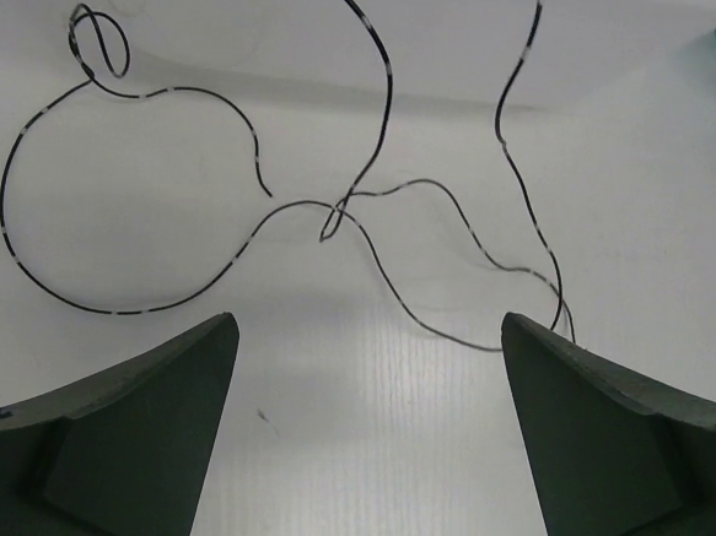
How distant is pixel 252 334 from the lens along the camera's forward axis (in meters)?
0.236

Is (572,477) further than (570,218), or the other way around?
(570,218)

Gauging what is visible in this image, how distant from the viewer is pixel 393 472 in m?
0.244

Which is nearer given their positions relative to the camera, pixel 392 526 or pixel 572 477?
pixel 572 477

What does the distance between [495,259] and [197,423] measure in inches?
7.79

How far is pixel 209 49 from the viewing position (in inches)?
8.20

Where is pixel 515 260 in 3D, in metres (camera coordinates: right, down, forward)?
(0.090, -0.004, 0.274)

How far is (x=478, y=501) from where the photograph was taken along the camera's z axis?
0.252 m

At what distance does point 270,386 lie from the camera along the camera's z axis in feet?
0.772

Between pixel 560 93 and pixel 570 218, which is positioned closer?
pixel 560 93

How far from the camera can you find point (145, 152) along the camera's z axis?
235 mm

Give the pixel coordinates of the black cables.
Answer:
(389, 91)

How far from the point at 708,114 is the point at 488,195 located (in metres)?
0.184

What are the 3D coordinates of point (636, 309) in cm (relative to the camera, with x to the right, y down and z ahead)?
(17.2, 2.6, 29.0)

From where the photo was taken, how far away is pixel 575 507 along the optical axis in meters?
0.095

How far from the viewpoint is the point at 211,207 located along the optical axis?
0.239 metres

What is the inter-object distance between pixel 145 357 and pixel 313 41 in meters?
0.143

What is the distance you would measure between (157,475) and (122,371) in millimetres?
22
